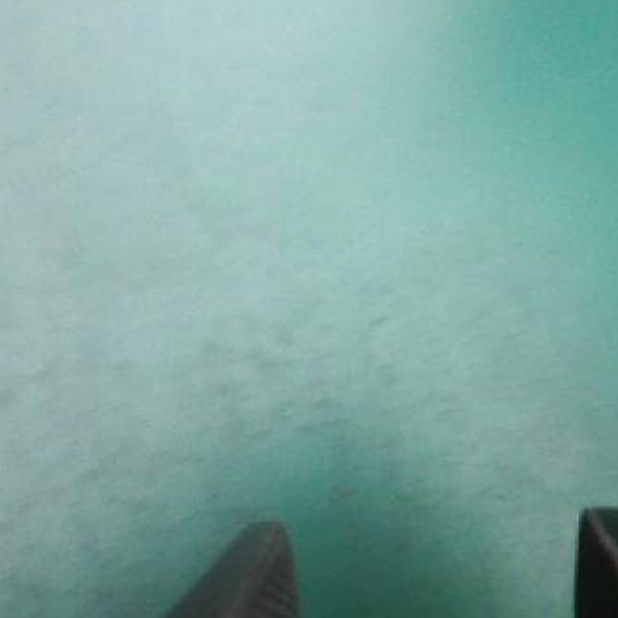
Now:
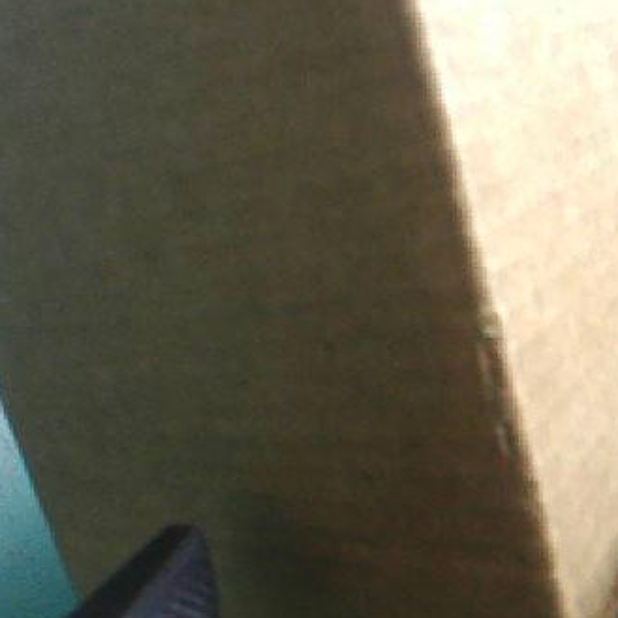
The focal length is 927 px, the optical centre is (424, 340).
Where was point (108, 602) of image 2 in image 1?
on the gripper
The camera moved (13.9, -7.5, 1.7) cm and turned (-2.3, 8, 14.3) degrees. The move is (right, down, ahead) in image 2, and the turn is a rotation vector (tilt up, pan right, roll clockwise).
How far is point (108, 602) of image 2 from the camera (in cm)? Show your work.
Match in image 1: it moves with the camera, so can't triangulate
Estimated depth: about 9.6 cm
